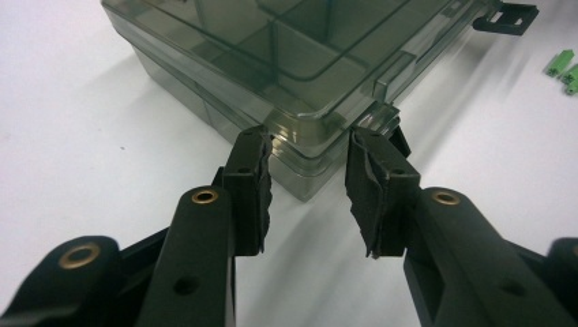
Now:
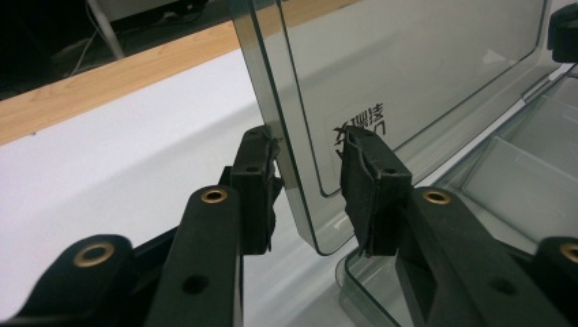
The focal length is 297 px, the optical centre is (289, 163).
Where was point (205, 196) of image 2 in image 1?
on the gripper
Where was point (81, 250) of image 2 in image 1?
on the gripper
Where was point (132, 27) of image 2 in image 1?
out of view
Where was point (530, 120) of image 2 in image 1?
out of view
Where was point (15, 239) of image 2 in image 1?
out of view
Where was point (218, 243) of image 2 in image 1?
on the gripper
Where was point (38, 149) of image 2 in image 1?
out of view
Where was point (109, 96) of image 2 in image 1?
out of view
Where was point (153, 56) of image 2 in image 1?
out of view
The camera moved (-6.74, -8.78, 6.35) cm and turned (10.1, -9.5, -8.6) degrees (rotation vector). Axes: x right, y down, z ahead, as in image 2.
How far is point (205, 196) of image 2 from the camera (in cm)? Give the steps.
Match in image 1: it moves with the camera, so can't triangulate
Depth ≈ 7.4 cm
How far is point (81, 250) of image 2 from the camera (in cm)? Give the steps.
Match in image 1: it moves with the camera, so can't triangulate
Depth ≈ 6.1 cm
